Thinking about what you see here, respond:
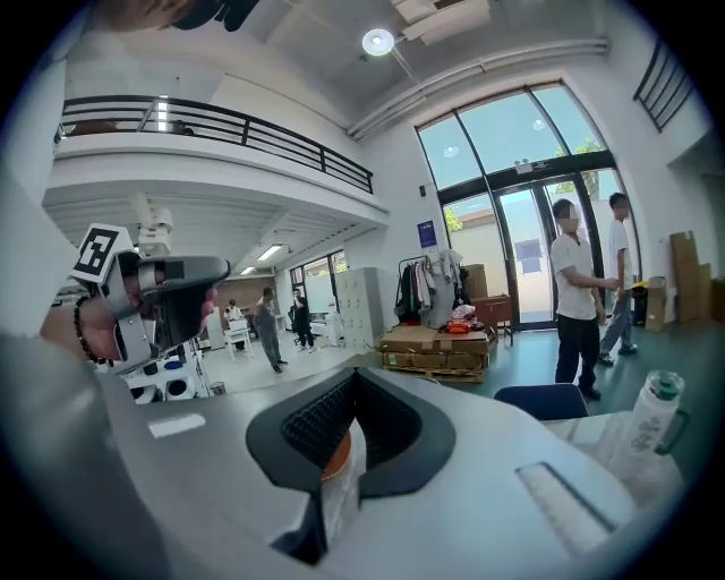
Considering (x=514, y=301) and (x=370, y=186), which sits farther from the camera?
(x=370, y=186)

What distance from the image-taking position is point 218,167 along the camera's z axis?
1154 mm

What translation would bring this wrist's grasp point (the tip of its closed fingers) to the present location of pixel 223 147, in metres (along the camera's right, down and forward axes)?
(-1.304, -1.375, 1.011)

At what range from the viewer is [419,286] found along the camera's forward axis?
2.481m

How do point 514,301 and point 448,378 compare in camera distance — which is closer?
point 448,378

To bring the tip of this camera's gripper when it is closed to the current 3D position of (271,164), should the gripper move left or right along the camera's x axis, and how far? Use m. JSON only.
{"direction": "left", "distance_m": 0.936}

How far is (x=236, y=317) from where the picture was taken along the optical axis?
13.698ft

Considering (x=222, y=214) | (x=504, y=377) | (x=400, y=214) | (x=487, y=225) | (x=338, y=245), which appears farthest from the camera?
(x=338, y=245)

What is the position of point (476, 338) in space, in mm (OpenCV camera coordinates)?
(1160, 531, 1484)

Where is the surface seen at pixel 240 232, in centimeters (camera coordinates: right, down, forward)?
(-227.5, -99.7, 282.4)

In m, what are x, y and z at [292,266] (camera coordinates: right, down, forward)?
(-2.213, -0.602, 5.430)

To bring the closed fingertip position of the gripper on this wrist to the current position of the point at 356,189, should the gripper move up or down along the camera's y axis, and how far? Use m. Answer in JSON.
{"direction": "up", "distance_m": 1.545}

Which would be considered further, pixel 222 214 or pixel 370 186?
pixel 370 186

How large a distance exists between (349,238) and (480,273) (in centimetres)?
281.6

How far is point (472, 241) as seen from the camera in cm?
255.7

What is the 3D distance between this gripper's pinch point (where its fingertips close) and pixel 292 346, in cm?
511.5

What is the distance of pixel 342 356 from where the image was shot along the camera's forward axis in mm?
3269

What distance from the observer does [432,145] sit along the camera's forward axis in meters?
2.679

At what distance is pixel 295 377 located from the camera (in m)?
2.575

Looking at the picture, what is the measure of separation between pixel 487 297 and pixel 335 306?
10.663 ft

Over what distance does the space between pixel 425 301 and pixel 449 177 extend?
2.303m

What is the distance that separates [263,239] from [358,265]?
6.778 feet

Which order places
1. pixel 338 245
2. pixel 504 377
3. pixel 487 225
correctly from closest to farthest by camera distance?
pixel 504 377 → pixel 487 225 → pixel 338 245

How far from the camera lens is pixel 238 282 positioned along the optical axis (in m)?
5.211

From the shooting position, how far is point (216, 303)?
4.577 meters

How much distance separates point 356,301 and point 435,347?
6.620 feet

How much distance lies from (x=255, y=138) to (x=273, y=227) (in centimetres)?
133.8
